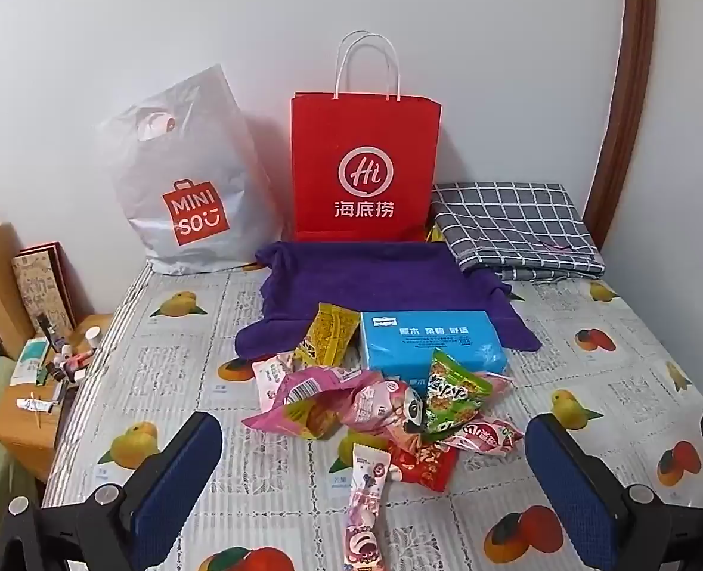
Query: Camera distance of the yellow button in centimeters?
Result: Not visible
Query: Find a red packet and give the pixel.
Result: (431, 467)
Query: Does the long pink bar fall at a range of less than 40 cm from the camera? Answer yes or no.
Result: Yes
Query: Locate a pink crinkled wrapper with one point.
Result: (315, 405)
